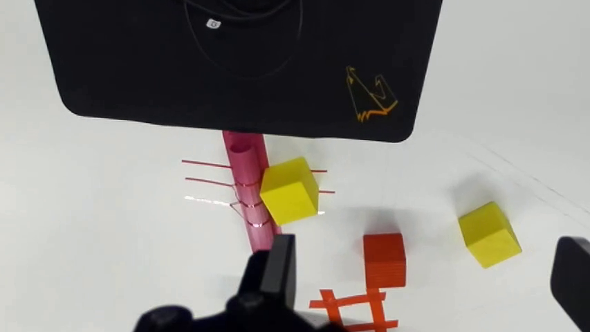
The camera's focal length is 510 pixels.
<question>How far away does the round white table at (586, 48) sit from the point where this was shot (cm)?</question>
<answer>46.6 cm.</answer>
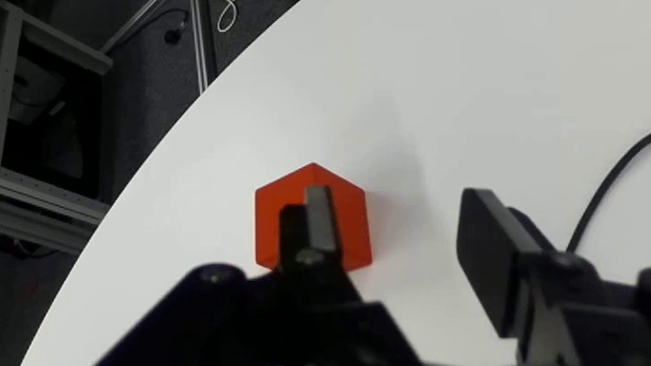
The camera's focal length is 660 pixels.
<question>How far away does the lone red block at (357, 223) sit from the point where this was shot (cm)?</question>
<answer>40.9 cm.</answer>
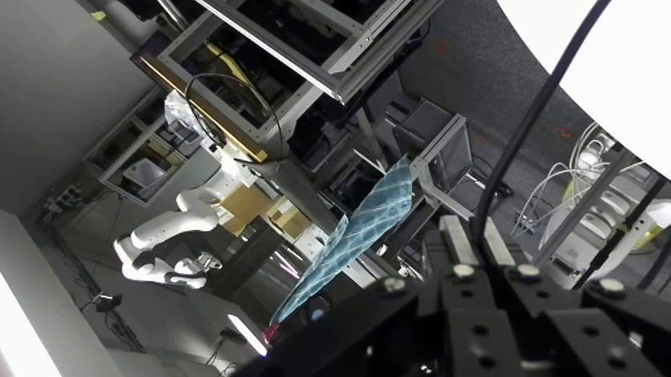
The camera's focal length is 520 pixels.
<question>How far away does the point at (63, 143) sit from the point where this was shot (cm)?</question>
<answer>500.9 cm.</answer>
